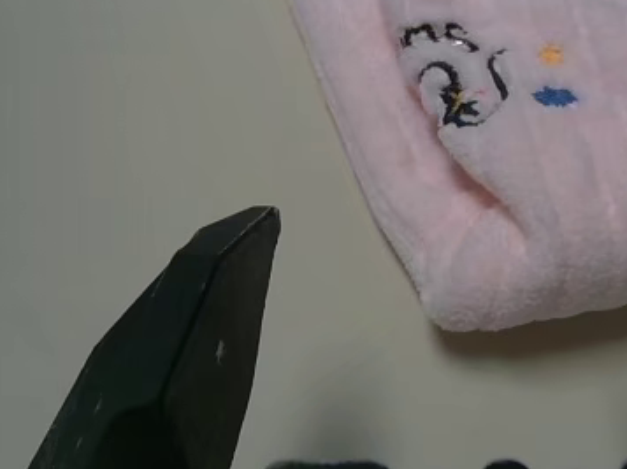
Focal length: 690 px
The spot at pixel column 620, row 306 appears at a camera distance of 0.173 m.
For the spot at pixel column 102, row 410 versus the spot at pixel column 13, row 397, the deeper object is the spot at pixel column 13, row 397.
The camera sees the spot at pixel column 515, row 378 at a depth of 0.167 m.
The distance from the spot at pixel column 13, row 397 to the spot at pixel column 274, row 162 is 0.086 m.
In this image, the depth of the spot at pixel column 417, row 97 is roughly 0.200 m.
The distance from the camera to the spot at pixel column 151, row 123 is 0.202 m.
